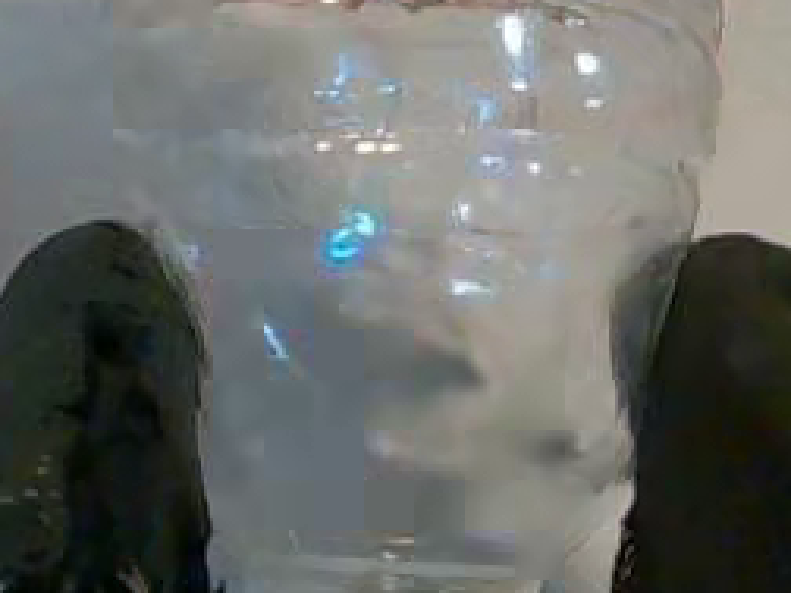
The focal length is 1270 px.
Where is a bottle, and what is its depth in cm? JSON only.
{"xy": [415, 7], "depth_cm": 8.7}
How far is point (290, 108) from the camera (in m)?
0.09
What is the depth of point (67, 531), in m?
0.06
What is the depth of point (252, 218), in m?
0.09
